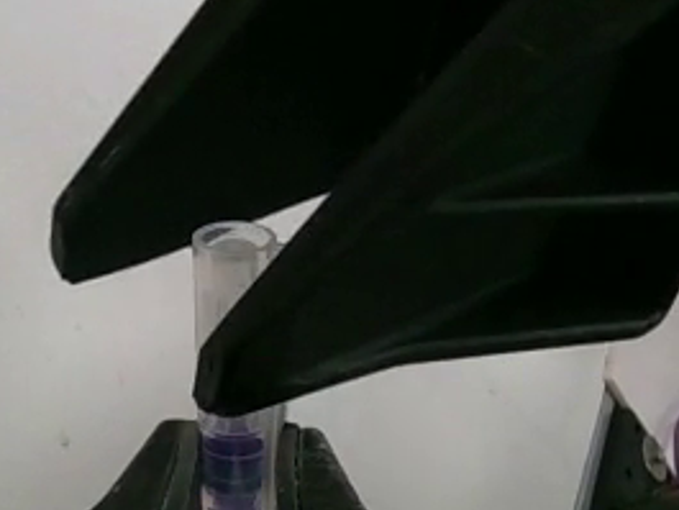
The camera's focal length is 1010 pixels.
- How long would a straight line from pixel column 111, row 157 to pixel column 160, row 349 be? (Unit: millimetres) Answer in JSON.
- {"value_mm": 210}
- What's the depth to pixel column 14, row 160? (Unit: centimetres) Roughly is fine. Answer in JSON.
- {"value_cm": 32}
